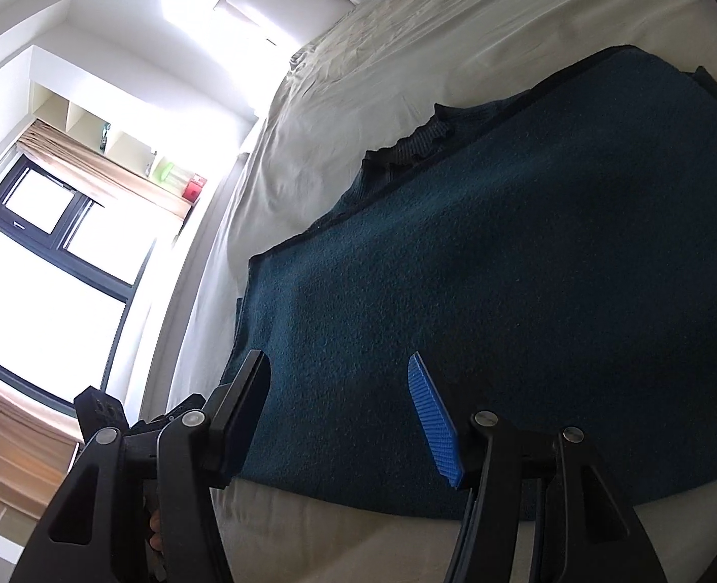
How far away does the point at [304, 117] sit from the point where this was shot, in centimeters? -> Approximately 59.4 centimeters
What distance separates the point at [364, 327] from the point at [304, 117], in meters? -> Approximately 0.564 meters
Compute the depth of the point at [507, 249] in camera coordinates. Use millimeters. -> Approximately 156 millimeters
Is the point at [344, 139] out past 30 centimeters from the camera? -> Yes
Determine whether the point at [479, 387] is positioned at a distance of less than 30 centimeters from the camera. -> Yes
